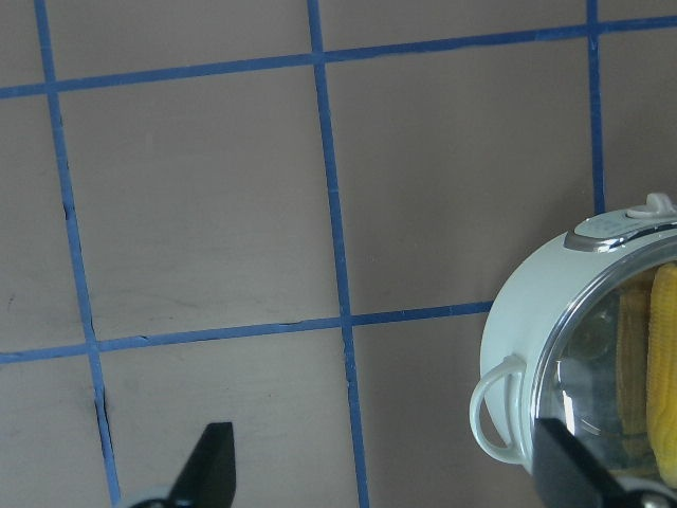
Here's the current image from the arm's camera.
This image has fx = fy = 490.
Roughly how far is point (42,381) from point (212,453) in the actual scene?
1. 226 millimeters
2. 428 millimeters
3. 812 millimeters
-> 2
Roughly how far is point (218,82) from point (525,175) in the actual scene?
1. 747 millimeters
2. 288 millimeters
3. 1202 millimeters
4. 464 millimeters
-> 2
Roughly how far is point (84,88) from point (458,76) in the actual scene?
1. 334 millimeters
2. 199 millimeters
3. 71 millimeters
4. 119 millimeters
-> 1
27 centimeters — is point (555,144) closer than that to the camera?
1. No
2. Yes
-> 1
